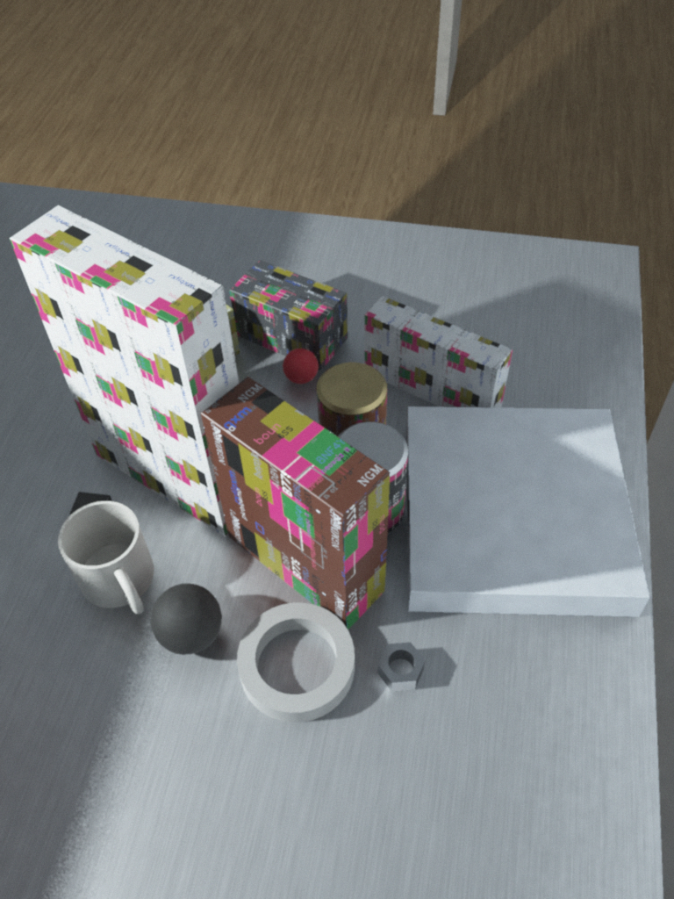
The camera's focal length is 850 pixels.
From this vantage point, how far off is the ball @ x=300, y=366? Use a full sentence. The ball @ x=300, y=366 has a depth from the camera of 1.00 m.
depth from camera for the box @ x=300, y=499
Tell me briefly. The box @ x=300, y=499 sits 0.71 m from the camera.
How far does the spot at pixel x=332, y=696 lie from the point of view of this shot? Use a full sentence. The distance between the camera and the spot at pixel x=332, y=696 comes out to 0.77 m.
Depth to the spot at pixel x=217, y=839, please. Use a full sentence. From the viewpoint of this photo, the spot at pixel x=217, y=839 is 0.72 m away.
